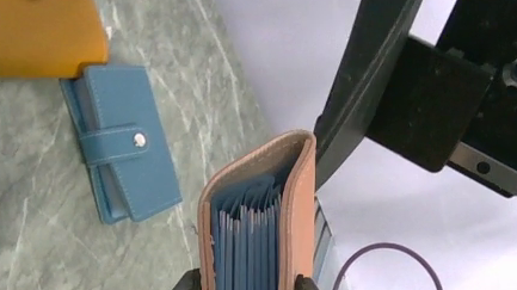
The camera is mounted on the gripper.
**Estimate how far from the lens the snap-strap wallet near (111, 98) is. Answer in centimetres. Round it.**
34 centimetres

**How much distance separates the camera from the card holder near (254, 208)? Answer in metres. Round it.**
0.14 metres

